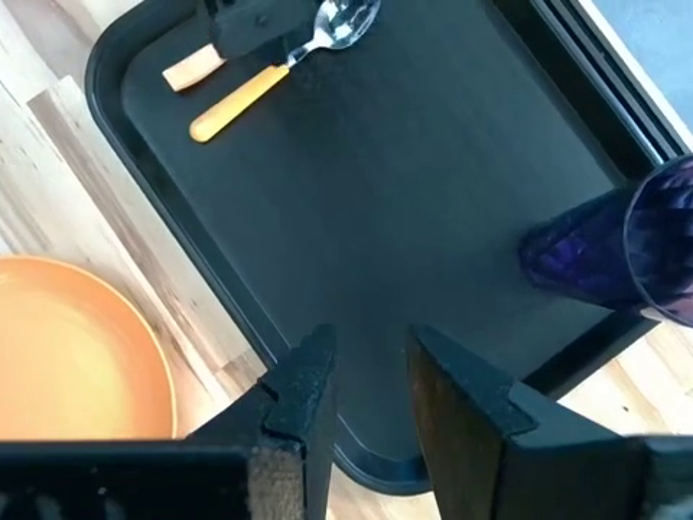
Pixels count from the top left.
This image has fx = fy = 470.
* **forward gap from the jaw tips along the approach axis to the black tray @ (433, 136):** 315 millimetres
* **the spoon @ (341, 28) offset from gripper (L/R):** 4 millimetres left
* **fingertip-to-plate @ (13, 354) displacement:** 272 millimetres left, 149 millimetres down, 231 millimetres forward
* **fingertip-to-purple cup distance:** 249 millimetres
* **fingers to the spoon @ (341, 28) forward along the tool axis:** 341 millimetres
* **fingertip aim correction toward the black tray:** 75 millimetres right, 15 millimetres up
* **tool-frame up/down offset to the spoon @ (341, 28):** 101 millimetres up
